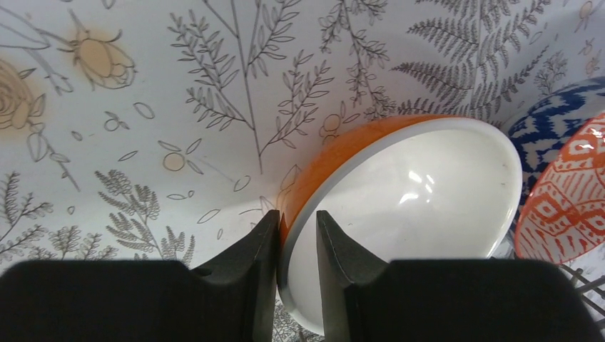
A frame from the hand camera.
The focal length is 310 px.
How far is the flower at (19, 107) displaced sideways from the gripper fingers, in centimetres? 10.1 centimetres left.
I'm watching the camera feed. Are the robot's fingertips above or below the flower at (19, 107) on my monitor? Below.
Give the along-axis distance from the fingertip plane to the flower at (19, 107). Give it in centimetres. 0.7 centimetres.
